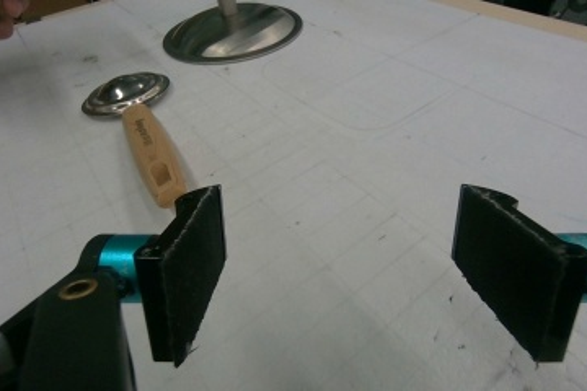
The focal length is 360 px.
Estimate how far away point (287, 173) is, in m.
0.21
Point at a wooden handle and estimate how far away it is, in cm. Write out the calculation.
Pixel: (150, 142)
Endpoints: (135, 161), (174, 147)
Span in the image = √((174 − 135)² + (161 − 147)²) = 41 px
Real span ≈ 2.3 cm
Distance from the camera = focal length × real span ÷ span in the image = 360 × 2.3 ÷ 41 = 20.2 cm
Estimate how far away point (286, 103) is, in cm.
26.8
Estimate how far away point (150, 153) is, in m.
0.20
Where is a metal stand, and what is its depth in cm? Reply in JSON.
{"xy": [232, 33], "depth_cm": 35.1}
